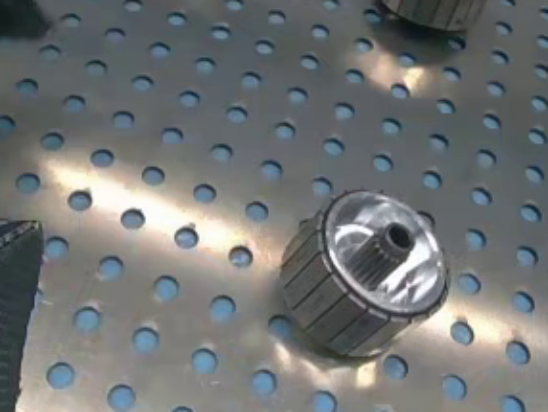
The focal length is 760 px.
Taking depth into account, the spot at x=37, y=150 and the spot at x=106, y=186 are 2.3 centimeters apart.
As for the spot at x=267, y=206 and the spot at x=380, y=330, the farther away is the spot at x=267, y=206.
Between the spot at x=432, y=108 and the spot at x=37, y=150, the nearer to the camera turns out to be the spot at x=37, y=150.
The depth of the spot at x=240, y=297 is 20.8 centimeters.
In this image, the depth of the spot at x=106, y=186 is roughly 21.7 centimeters.
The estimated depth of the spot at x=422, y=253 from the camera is 19.7 centimeters.
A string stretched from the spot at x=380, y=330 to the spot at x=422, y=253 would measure 2.3 centimeters.
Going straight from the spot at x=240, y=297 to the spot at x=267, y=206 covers 3.2 centimeters.
